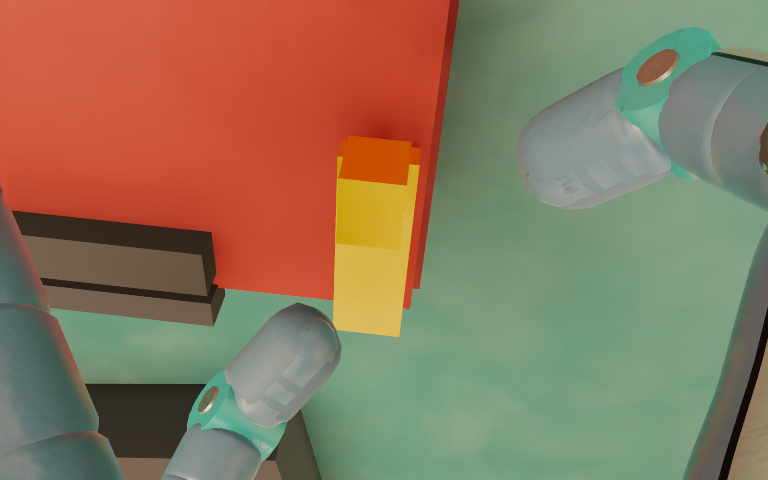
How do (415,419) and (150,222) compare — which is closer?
(150,222)

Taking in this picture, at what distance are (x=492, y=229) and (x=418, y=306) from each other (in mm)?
43

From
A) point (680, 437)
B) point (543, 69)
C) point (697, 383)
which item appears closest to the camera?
point (543, 69)

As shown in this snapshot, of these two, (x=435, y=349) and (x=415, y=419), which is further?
(x=415, y=419)

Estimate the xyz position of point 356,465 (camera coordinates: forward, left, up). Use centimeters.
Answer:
(31.8, 1.3, -10.3)

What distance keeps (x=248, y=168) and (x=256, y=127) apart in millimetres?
11

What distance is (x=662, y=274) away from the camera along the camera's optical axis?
0.747 feet

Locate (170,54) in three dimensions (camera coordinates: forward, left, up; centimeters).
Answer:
(13.3, 4.1, 3.6)

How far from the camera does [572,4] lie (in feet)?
0.57

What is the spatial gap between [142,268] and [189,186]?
0.02 m

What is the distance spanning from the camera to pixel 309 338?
0.405 ft

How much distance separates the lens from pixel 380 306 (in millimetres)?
162

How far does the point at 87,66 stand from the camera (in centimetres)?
13.7

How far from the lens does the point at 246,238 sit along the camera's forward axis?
16.2cm

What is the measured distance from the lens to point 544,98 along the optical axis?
0.19m

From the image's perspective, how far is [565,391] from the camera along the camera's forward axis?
27.0 cm

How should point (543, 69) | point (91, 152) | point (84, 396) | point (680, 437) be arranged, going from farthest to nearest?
point (680, 437)
point (543, 69)
point (91, 152)
point (84, 396)

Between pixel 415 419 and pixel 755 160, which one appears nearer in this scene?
pixel 755 160

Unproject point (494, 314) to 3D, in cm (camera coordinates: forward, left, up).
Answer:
(24.7, -3.9, -2.6)

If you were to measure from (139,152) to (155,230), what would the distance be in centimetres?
2.0

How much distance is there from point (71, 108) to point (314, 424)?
0.19m

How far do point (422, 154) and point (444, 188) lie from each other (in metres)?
0.07

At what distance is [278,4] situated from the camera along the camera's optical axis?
4.92 inches
